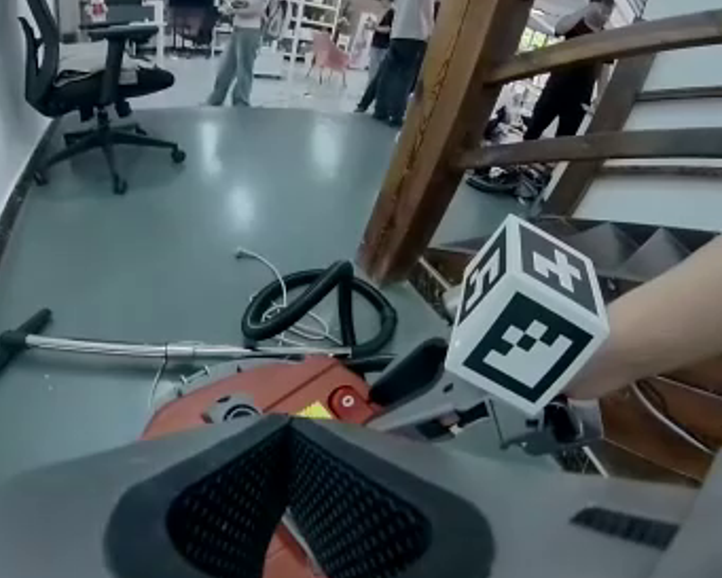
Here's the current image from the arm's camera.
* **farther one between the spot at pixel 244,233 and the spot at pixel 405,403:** The spot at pixel 244,233.
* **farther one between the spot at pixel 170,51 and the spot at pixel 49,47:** The spot at pixel 170,51.
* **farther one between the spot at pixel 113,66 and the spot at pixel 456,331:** The spot at pixel 113,66.
